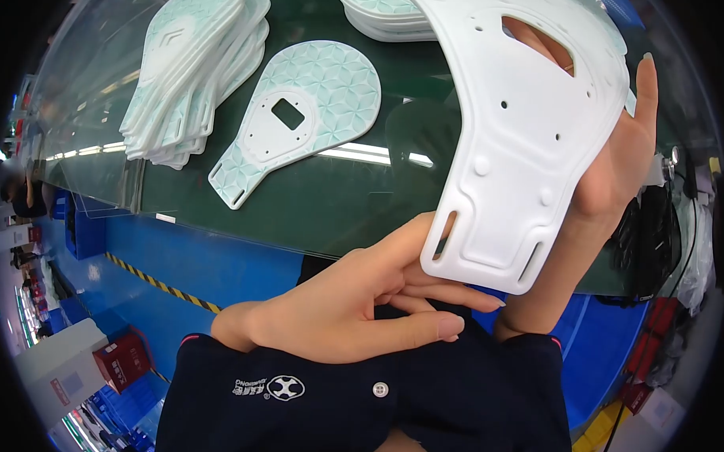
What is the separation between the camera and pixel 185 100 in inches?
8.03

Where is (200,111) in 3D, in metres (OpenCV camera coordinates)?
(-0.206, -0.148, 0.234)

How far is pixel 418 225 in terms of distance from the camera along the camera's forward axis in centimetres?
11.4

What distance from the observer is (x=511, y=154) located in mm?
93

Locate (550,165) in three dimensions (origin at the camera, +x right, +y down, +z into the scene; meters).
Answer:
(0.094, -0.031, 0.092)

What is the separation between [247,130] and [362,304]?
0.275 m

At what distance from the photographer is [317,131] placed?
27.3cm

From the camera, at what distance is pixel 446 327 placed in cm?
10.8

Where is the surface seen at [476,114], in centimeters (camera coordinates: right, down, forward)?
(4.9, -4.8, 8.8)

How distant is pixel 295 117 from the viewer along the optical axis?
273 mm

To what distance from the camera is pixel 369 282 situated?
109 mm

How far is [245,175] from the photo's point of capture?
0.281 meters

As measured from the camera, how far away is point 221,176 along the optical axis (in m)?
0.283
